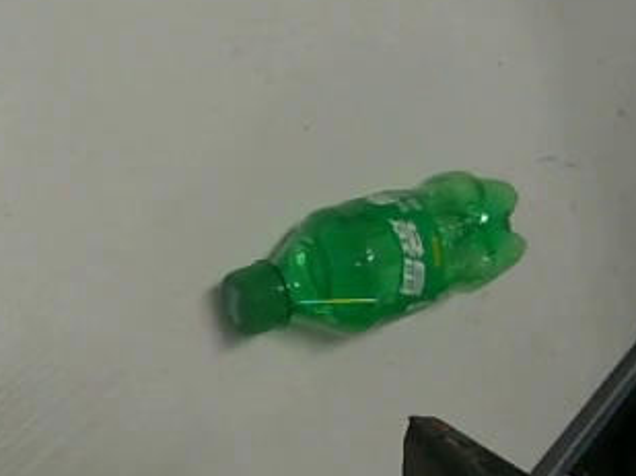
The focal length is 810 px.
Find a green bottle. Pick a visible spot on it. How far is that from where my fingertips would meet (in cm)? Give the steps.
Where the fingertips would meet: at (173, 431), depth ≈ 14.9 cm
Green bottle: at (375, 258), depth ≈ 35.9 cm
Ahead = object depth - fingertip depth = 35.9 - 14.9 = 21.0 cm
Right of the fingertips ≈ 8.2 cm
Down from the fingertips ≈ -5.3 cm
Distance = √(ahead² + right² + down²) = √(21.0² + 8.2² + (-5.3)²) = 23.2 cm
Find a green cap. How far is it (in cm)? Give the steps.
Pixel: (256, 301)
Opposite edges: (244, 269), (267, 329)
Size in the image = √((267 - 244)² + (329 - 269)²) = 64 px
Actual size ≈ 2.8 cm
Distance from the camera = focal length · actual size / size in the image = 810 · 2.8 / 64 = 35.4 cm
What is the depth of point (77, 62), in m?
0.350
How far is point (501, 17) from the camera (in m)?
0.481
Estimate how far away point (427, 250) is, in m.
0.368
